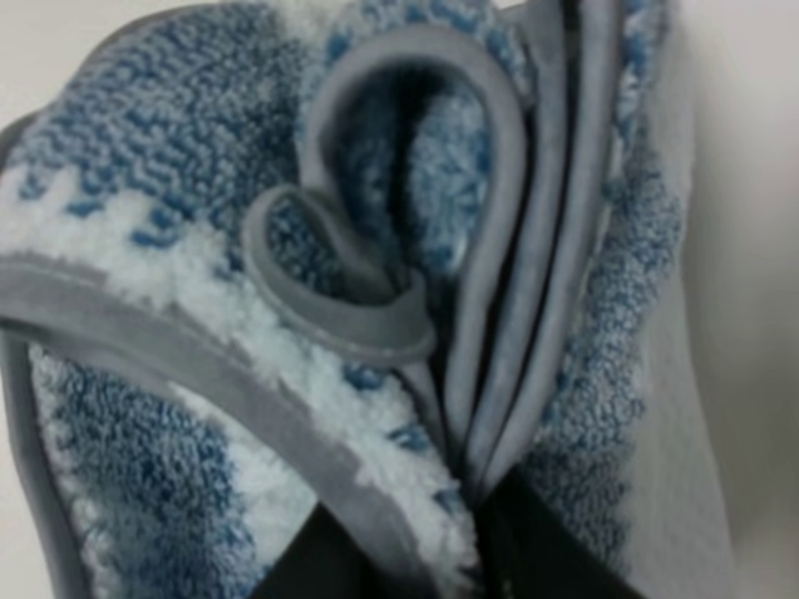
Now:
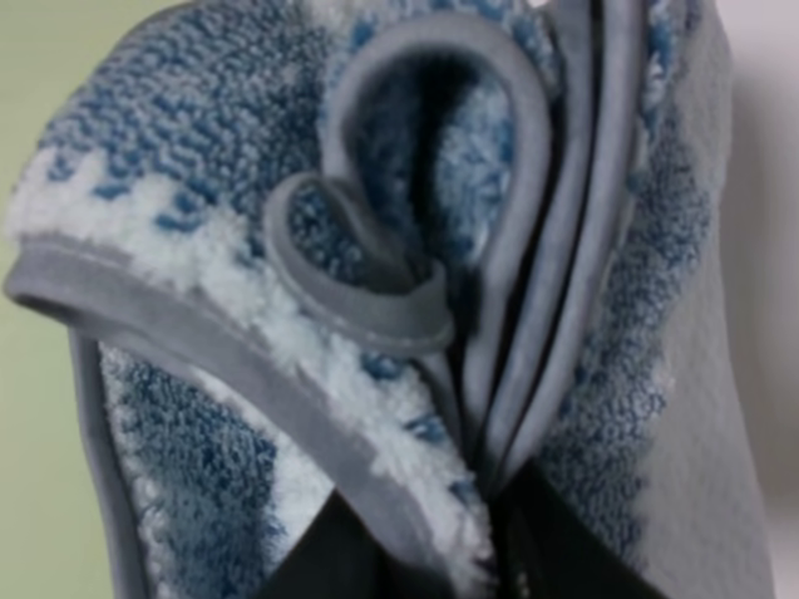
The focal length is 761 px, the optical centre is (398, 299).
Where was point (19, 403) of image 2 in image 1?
out of view
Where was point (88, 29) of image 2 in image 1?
out of view
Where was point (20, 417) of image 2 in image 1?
out of view
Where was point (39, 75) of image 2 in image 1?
out of view
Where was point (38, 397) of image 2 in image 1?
out of view
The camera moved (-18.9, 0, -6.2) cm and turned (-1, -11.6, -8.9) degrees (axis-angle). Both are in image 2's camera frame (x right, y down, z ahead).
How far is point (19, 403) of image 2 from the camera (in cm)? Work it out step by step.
Same point in image 1: out of view, so can't triangulate
Depth ≈ 34.7 cm
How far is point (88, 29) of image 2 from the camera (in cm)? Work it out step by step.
Same point in image 1: out of view, so can't triangulate
Depth ≈ 33.7 cm
